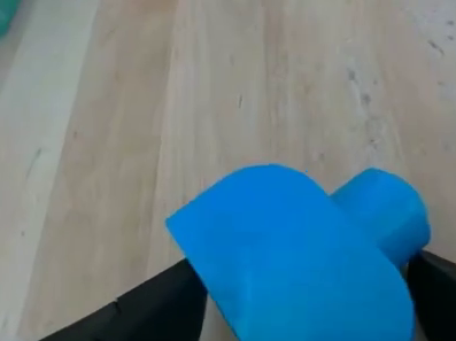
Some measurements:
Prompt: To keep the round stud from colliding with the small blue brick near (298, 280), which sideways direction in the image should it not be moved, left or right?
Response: Left.

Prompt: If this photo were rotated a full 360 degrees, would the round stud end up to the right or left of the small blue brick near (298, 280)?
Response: Right.

